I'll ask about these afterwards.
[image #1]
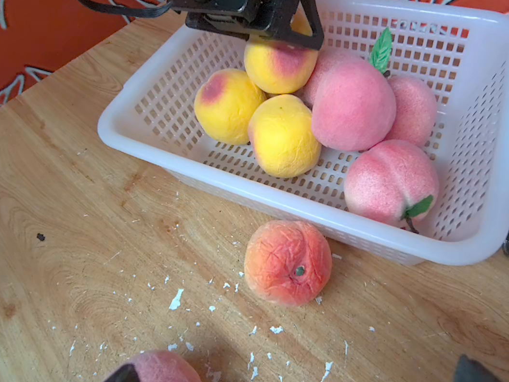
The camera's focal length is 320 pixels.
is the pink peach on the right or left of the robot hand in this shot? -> right
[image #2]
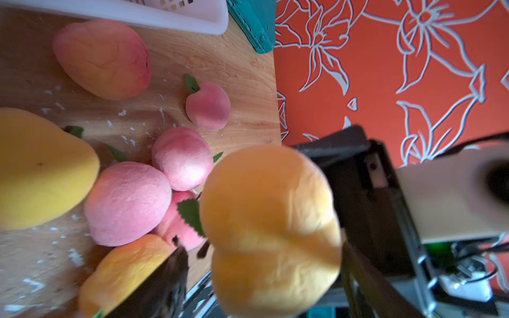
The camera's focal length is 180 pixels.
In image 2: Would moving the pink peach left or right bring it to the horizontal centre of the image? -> right
